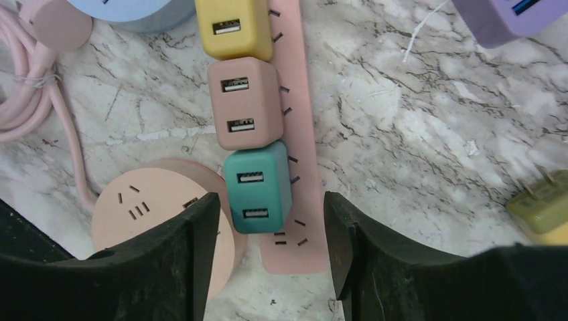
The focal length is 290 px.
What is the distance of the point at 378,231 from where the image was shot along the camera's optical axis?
92 mm

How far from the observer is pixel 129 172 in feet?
0.636

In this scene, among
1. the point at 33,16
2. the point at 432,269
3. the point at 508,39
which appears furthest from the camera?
the point at 33,16

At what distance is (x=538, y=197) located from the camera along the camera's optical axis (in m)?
0.174

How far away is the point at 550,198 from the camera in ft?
0.550

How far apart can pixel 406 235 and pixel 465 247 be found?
1.62 inches

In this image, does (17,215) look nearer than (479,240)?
No

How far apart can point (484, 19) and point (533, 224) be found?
121 mm

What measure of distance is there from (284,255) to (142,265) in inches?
5.39

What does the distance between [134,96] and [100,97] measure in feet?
0.093

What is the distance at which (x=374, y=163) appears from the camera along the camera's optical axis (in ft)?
0.651

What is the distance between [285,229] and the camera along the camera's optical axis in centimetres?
18.8

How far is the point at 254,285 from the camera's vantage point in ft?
0.760

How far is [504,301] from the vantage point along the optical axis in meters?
0.035

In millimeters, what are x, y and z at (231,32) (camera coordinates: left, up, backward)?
(23, 55, -123)

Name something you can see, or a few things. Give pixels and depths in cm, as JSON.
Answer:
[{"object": "loose yellow-green plug", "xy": [546, 207], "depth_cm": 16.5}, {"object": "pink power strip", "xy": [305, 100], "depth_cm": 16.9}]

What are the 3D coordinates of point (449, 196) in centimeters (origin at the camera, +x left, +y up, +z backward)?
(-11.1, -2.3, -19.6)

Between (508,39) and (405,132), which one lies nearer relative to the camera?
(508,39)
